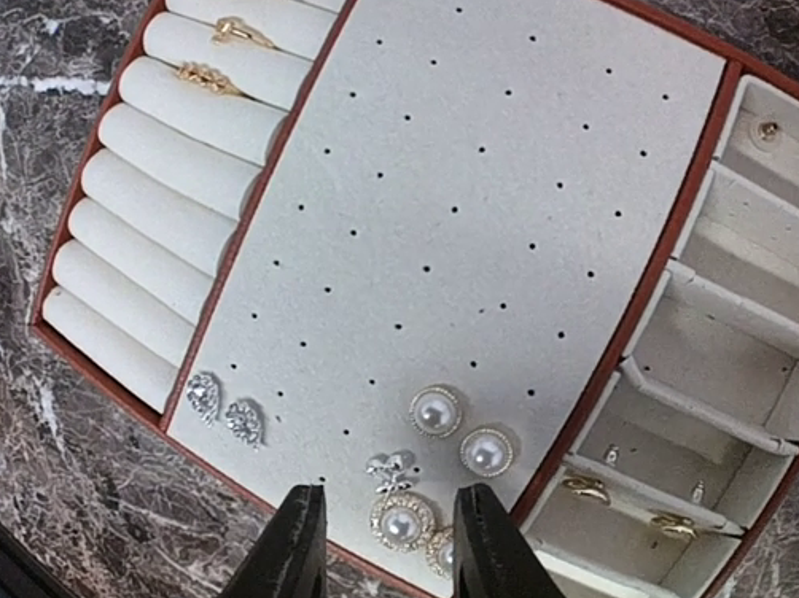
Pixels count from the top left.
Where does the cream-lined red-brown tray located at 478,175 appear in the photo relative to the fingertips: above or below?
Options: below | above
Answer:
above
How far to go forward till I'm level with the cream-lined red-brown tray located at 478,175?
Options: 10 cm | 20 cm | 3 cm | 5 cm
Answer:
5 cm
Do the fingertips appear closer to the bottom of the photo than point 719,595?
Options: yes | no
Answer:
no
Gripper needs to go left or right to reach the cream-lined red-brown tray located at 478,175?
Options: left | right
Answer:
right
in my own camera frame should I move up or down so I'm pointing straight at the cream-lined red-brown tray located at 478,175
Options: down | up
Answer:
up
